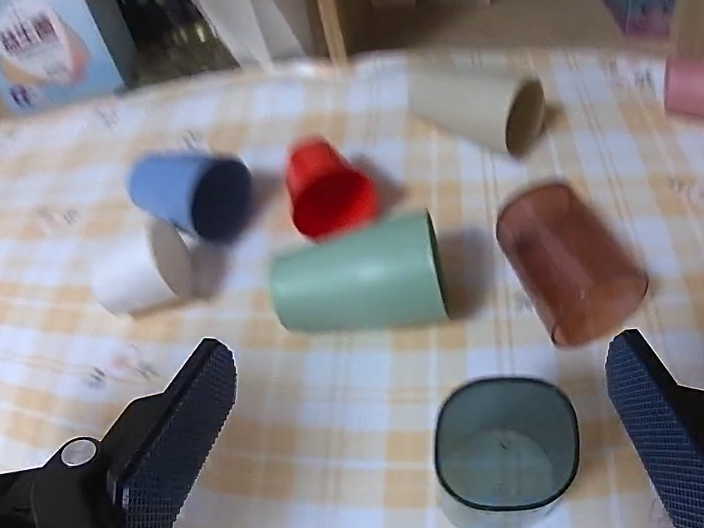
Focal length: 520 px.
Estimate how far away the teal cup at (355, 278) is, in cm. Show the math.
Real span ≈ 6.1 cm
Edge pixels: (348, 233), (363, 329)
Span in pixels = √((363 − 348)² + (329 − 233)²) = 97 px
Distance from the camera = focal length × real span / span in pixels = 520 × 6.1 / 97 = 32.7 cm
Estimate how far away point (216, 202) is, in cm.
39.5
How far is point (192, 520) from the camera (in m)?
0.256
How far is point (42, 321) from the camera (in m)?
0.365
